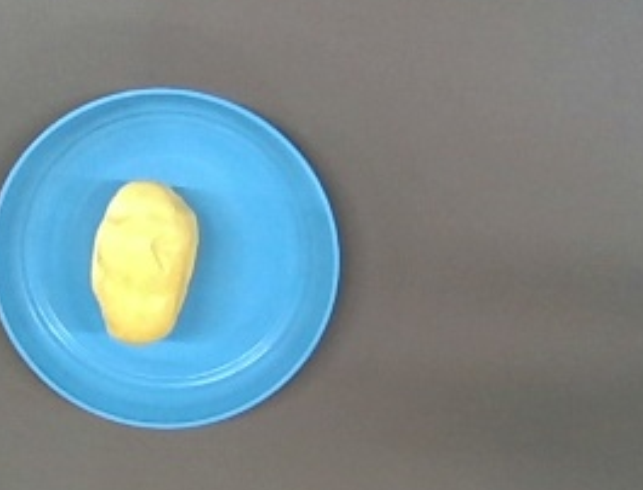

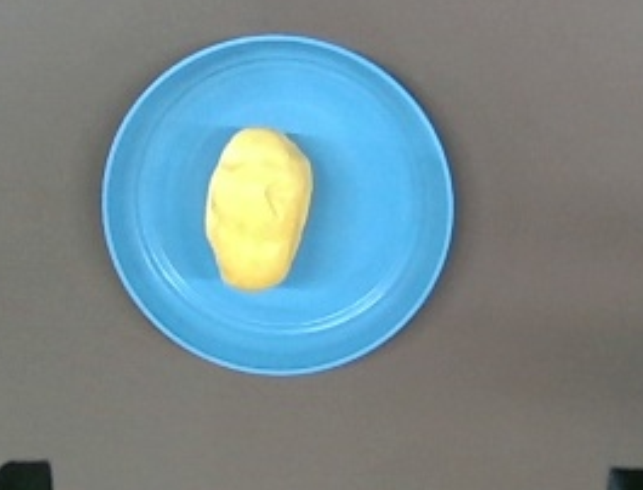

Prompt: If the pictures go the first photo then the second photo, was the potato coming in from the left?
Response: yes

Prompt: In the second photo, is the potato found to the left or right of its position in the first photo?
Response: right

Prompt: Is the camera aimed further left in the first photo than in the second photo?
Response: no

